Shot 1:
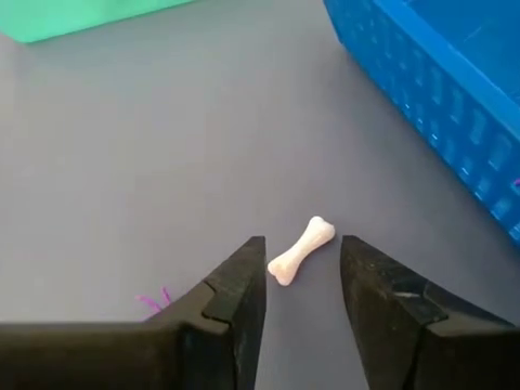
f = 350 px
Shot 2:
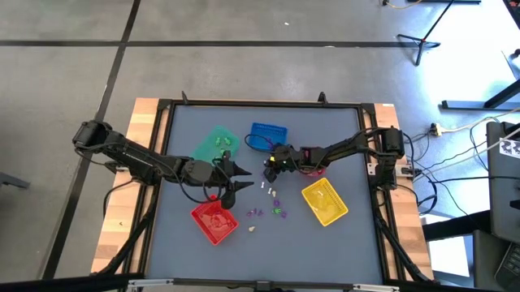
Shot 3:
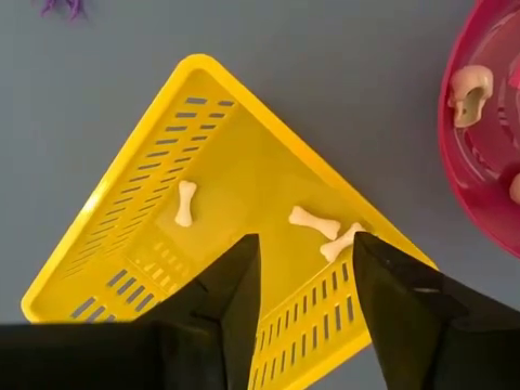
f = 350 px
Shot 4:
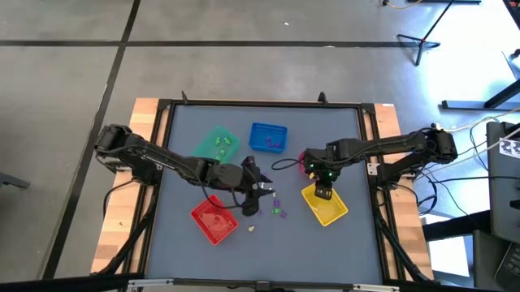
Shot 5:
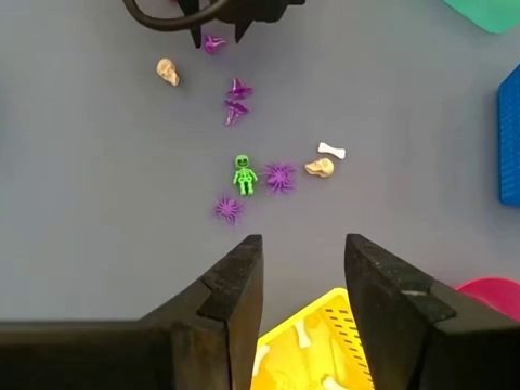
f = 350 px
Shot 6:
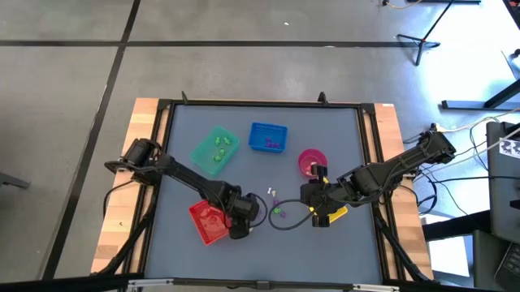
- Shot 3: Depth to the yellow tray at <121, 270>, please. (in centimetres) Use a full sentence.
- The yellow tray at <121, 270> lies at roughly 20.7 cm from the camera.
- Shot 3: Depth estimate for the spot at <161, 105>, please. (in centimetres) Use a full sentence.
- Relative to the camera, the spot at <161, 105> sits at a depth of 11.9 cm.
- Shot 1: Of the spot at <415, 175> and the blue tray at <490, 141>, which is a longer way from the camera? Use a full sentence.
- Comparing how far the spot at <415, 175> and the blue tray at <490, 141> are from the camera, the farther is the spot at <415, 175>.
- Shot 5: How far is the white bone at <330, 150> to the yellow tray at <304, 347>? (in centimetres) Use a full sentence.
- From the white bone at <330, 150> to the yellow tray at <304, 347> it is 16.9 cm.
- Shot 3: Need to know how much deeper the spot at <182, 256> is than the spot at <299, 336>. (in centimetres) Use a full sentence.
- Seen from the camera, the spot at <182, 256> lies further off than the spot at <299, 336> by about 4.1 cm.
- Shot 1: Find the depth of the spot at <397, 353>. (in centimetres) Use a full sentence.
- The spot at <397, 353> is at a depth of 7.2 cm.
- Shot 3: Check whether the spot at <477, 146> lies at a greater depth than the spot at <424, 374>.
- yep
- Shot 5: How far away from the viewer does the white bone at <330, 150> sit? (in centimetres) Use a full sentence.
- From the lens, the white bone at <330, 150> is about 31.8 cm away.
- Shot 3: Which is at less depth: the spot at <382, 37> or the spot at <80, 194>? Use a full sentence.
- From the camera's viewpoint, the closer of the spot at <382, 37> and the spot at <80, 194> is the spot at <382, 37>.
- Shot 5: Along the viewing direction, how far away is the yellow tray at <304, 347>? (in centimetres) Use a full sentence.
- The yellow tray at <304, 347> sits 28.7 cm from the camera.
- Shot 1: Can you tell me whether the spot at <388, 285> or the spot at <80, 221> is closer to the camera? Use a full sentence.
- Out of the spot at <388, 285> and the spot at <80, 221>, closest to the camera is the spot at <388, 285>.
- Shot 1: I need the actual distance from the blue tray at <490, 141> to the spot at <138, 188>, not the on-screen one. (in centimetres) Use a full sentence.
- The estimated distance from the spot at <138, 188> to the blue tray at <490, 141> is 12.6 cm.
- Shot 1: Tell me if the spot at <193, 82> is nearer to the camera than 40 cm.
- yep
